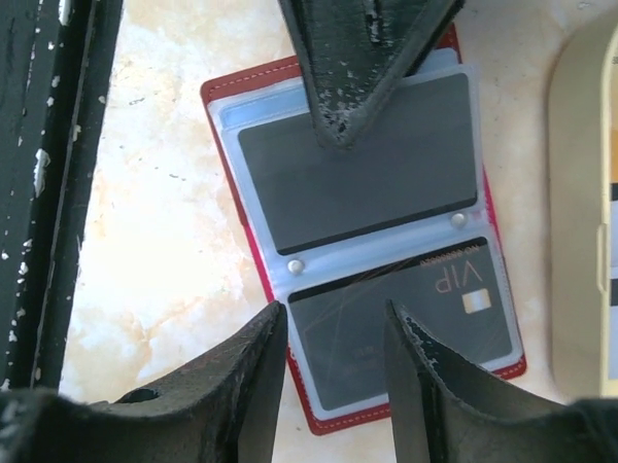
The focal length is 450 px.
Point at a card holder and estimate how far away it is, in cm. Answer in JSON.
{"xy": [369, 220], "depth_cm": 17.8}
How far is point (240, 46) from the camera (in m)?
0.174
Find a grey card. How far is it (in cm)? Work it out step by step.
Location: (335, 194)
Endpoints: (257, 193), (473, 136)
Size in the image = sqrt((473 - 257)^2 + (193 - 136)^2) = 223 px
True size ≈ 8.8 cm
Depth = focal length * true size / size in the image = 450 * 8.8 / 223 = 17.8 cm
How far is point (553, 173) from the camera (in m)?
0.182
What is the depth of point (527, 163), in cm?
19.1
